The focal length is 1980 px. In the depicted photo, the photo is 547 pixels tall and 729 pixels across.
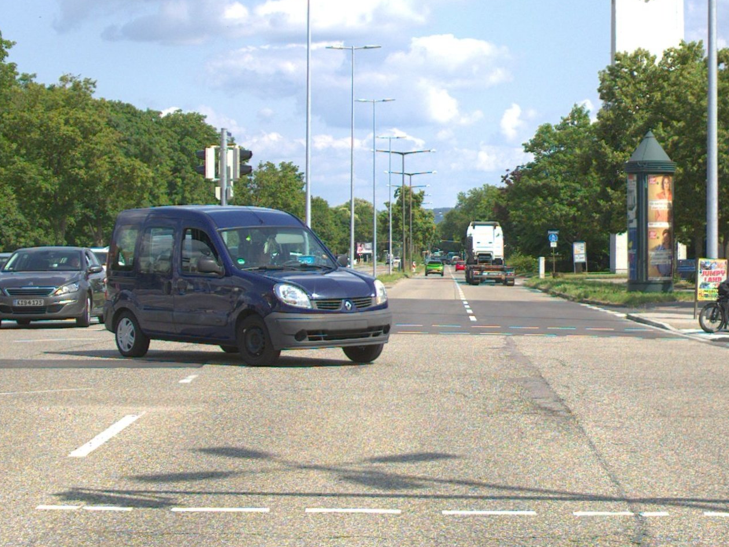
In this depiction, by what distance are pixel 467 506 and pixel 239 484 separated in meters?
1.46

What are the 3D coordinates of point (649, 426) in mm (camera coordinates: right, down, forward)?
(2147, 1143, 14906)

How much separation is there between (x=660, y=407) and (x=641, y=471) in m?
4.01

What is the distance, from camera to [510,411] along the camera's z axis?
16.1m

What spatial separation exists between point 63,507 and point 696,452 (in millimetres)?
4707

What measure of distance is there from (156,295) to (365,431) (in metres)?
9.08

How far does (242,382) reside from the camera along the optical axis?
1868 cm

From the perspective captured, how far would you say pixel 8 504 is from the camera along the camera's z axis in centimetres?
1067

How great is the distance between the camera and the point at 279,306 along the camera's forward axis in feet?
69.5

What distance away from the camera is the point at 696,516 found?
10.5 meters

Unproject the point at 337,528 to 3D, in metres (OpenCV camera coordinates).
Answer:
(-0.13, 1.26, 9.90)

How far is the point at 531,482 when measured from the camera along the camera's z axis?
38.5 ft

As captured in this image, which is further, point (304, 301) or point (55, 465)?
point (304, 301)

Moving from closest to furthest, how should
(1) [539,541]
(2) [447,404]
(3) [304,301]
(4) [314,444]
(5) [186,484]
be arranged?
(1) [539,541] → (5) [186,484] → (4) [314,444] → (2) [447,404] → (3) [304,301]

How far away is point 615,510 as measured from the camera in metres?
10.7

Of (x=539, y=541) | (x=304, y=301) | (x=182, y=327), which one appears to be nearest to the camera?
(x=539, y=541)

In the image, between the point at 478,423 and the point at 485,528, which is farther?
the point at 478,423

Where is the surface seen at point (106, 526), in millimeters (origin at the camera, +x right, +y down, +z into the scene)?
(-1280, 1243, 9882)

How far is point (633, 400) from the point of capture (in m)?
16.9

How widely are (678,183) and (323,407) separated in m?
49.0

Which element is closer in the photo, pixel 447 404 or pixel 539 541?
pixel 539 541

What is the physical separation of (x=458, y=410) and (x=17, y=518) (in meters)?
6.48

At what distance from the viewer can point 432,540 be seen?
31.4 feet
